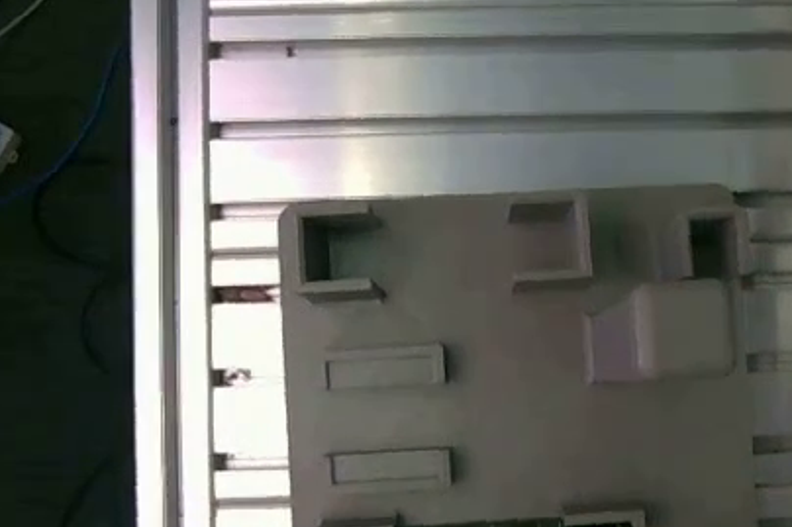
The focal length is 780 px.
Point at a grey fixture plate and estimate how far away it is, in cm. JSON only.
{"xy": [487, 279], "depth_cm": 36.5}
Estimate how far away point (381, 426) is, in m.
0.360
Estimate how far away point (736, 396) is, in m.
0.369
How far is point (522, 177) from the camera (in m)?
0.375
